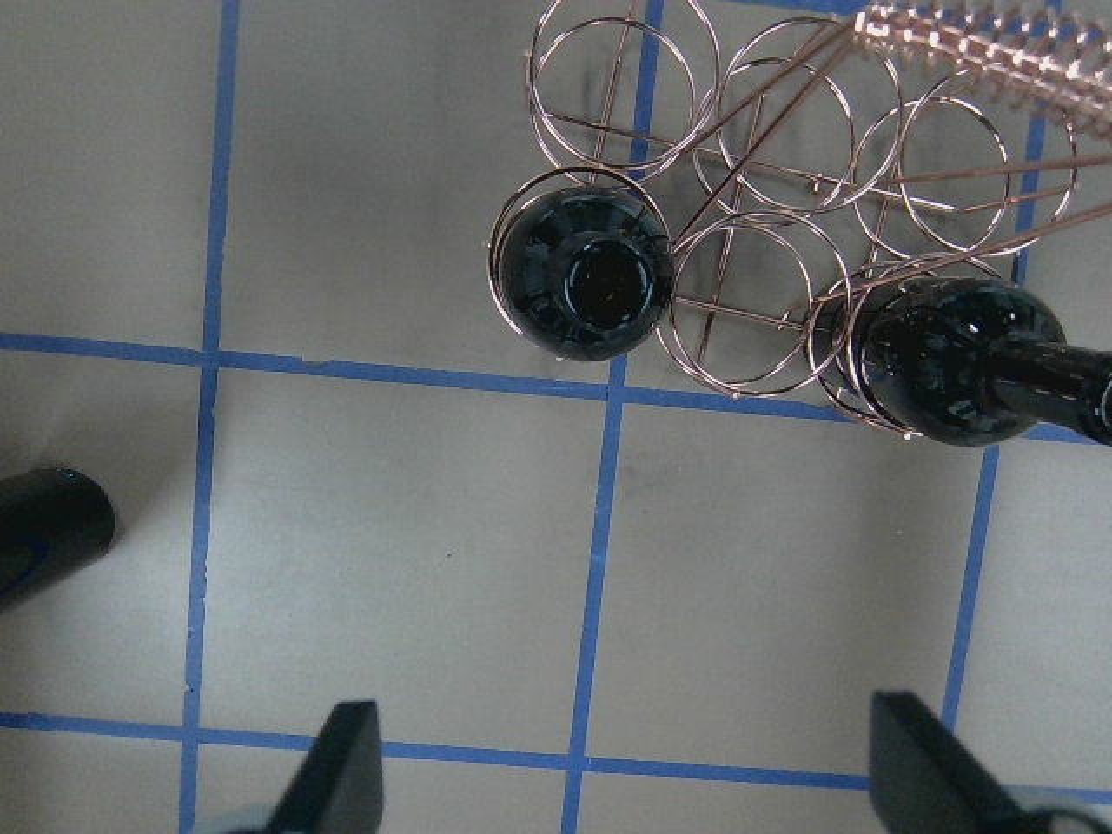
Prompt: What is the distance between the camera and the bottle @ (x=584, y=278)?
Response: Roughly 22.4 centimetres.

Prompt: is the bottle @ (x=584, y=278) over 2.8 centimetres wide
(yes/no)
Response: Yes.

